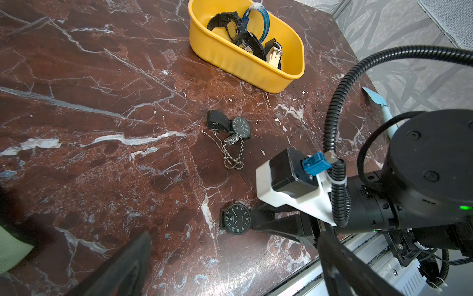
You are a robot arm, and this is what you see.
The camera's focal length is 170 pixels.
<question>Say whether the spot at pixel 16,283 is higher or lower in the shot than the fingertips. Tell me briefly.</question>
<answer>The spot at pixel 16,283 is lower in the shot.</answer>
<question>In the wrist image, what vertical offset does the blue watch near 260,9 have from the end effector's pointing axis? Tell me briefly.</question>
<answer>A correction of 17.0 cm up.</answer>
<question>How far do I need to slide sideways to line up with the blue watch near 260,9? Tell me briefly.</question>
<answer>About 5.1 cm right, I think.</answer>
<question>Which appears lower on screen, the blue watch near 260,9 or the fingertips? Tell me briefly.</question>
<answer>In the photo, the fingertips appear lower than the blue watch near 260,9.</answer>
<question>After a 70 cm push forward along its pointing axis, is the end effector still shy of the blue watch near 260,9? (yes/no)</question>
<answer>no</answer>
